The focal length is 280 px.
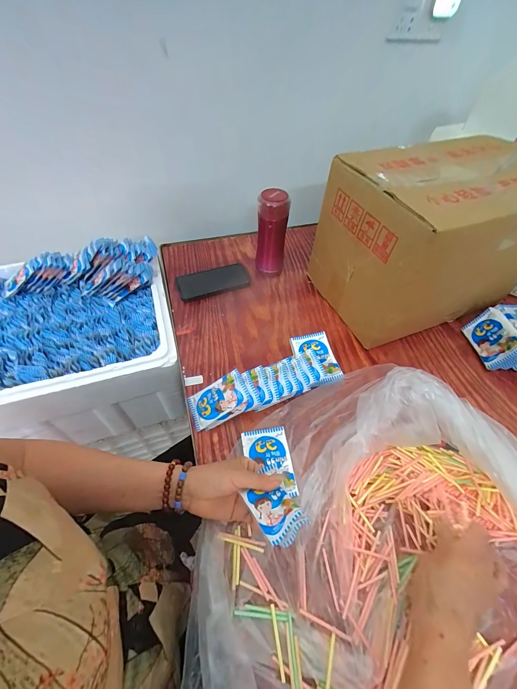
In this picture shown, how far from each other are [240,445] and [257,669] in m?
0.241

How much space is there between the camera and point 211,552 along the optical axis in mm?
350

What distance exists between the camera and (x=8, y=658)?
16.1 centimetres

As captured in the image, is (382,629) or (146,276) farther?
(146,276)

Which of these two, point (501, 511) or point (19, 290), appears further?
point (19, 290)

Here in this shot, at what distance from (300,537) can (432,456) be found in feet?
0.757

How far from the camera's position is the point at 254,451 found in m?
0.446

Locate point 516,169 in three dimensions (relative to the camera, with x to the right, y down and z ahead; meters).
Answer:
(0.431, -0.293, 0.473)

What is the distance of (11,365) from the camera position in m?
0.541

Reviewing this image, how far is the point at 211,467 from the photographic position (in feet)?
1.242

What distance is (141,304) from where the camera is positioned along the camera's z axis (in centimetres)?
63.5

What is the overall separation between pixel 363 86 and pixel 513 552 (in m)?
1.093

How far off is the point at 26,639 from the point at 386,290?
0.542 metres

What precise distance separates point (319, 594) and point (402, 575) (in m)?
0.109

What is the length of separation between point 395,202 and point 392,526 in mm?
454

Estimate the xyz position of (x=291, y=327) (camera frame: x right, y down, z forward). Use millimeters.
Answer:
(71, -37, 609)

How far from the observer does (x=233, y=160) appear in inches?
27.46

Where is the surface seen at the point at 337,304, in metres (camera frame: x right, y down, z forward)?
(0.172, -0.088, 0.615)

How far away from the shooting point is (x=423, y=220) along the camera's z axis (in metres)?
0.376

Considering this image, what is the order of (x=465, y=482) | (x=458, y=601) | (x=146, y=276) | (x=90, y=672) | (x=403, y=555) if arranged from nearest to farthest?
(x=90, y=672)
(x=458, y=601)
(x=403, y=555)
(x=465, y=482)
(x=146, y=276)

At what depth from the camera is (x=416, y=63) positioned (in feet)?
2.722

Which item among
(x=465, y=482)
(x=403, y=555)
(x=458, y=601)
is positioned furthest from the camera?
(x=465, y=482)
